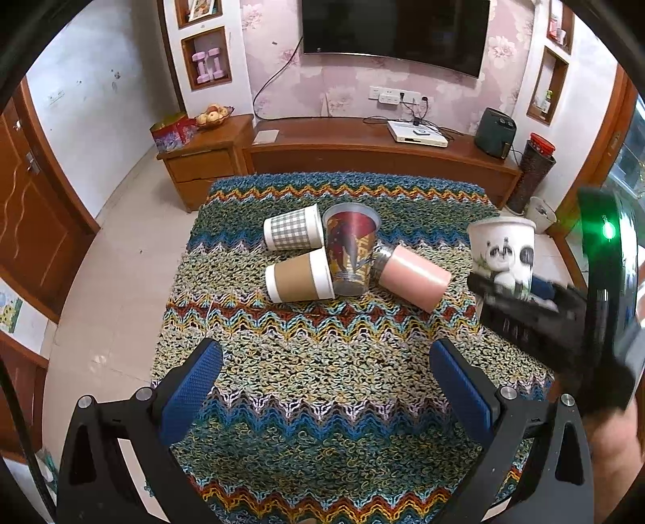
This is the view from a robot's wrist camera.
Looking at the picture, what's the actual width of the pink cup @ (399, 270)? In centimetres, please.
5.9 centimetres
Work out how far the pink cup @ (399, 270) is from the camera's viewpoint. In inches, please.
12.4 inches
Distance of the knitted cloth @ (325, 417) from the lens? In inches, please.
10.4 inches
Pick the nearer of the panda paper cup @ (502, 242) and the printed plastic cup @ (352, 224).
the panda paper cup
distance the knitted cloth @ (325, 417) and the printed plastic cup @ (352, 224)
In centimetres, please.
25.5 centimetres
